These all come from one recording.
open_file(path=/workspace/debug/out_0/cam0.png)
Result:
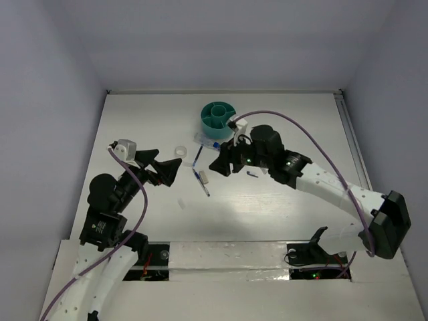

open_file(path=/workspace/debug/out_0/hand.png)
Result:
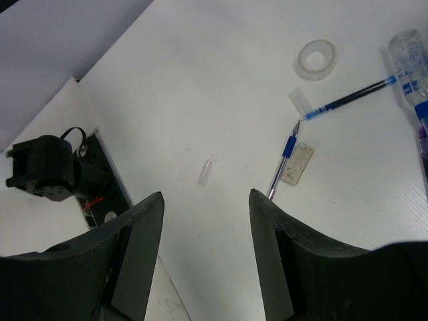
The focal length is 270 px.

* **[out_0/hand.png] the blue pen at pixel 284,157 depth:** 0.355 meters
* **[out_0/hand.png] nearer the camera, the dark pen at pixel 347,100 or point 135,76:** the dark pen at pixel 347,100
